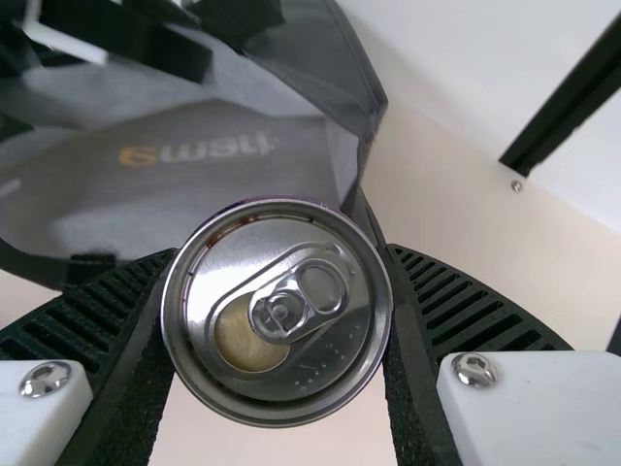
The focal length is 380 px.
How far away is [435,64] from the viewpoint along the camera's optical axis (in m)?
0.433

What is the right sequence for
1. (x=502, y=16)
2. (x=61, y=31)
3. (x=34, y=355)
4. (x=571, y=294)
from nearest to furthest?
(x=34, y=355) < (x=61, y=31) < (x=502, y=16) < (x=571, y=294)

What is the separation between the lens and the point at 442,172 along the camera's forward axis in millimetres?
468

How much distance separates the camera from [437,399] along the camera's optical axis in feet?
0.215

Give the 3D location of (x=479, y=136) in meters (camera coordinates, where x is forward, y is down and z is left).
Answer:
(0.470, -0.119, -0.209)

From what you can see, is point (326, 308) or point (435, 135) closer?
point (326, 308)

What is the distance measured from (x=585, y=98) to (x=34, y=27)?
0.427 m

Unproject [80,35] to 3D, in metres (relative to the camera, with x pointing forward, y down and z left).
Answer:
(0.178, -0.093, 0.109)

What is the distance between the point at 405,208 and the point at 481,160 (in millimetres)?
125

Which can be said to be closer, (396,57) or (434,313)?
(434,313)

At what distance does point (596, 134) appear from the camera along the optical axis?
375 millimetres

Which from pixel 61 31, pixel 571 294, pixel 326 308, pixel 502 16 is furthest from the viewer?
pixel 571 294

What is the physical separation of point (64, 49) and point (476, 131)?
1.417 ft

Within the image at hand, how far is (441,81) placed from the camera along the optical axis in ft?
1.460

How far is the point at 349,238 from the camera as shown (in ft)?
0.315

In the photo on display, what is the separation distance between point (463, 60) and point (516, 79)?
0.059m

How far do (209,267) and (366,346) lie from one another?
0.043 m

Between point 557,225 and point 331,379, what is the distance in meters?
0.455

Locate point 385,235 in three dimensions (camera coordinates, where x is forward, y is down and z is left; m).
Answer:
(0.431, 0.004, -0.084)

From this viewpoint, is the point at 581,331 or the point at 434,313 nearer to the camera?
the point at 434,313

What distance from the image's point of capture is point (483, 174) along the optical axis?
18.46 inches

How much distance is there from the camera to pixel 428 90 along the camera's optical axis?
46.8 cm

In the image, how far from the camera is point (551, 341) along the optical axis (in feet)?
0.242
